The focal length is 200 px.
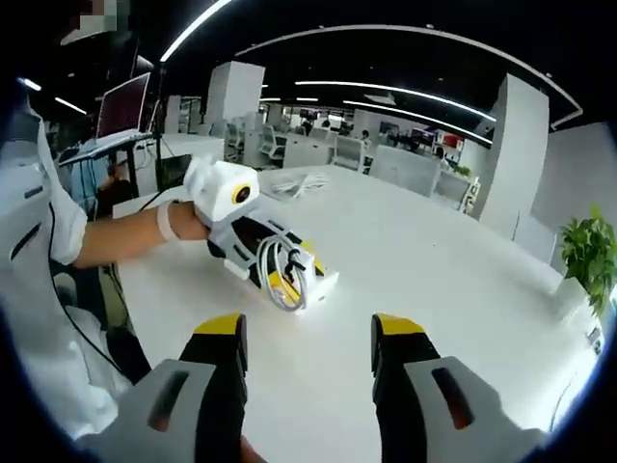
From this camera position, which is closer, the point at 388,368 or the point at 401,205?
the point at 388,368

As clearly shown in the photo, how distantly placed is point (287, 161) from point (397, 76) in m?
3.076

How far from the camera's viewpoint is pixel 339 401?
0.143 metres

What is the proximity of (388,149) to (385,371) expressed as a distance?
4.646 feet

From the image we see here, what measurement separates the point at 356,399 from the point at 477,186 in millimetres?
3311

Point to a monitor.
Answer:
(125, 105)

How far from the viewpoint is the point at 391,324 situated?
0.089m

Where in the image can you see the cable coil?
(284, 275)

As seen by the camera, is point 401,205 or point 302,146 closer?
point 401,205

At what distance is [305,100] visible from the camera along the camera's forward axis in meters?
4.612

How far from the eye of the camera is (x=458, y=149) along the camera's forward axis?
12.266 feet

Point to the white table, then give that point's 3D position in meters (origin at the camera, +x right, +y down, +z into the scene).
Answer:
(415, 241), at (0.268, 0.032, 0.467)

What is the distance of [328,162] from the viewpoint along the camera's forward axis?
285.2 cm

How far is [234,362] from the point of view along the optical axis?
6.5 cm

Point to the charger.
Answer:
[318, 285]

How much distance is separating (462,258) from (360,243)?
0.303 m

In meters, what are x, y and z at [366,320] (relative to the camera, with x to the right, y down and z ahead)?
(0.076, 0.120, 0.241)

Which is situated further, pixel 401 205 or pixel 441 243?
pixel 401 205

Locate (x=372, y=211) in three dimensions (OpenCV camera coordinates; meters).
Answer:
(0.193, -0.053, 0.598)

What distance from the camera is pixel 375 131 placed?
4.522 m

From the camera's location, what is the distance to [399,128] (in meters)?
4.251
